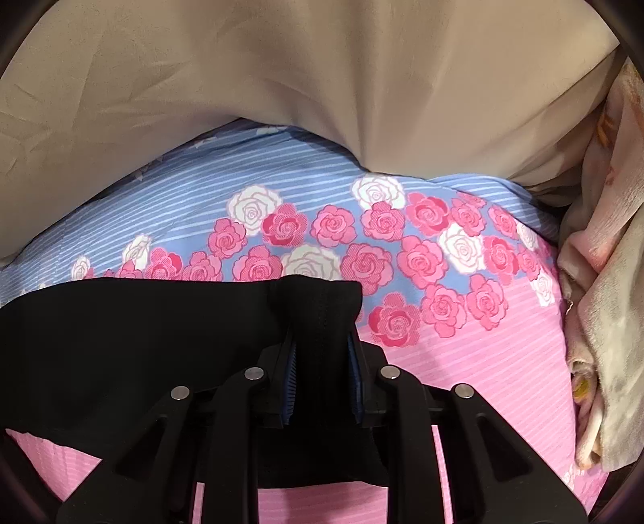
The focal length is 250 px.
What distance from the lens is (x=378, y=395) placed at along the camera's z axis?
7.1 cm

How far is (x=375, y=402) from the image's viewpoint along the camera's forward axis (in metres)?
0.068

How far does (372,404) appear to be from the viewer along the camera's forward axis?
67 mm
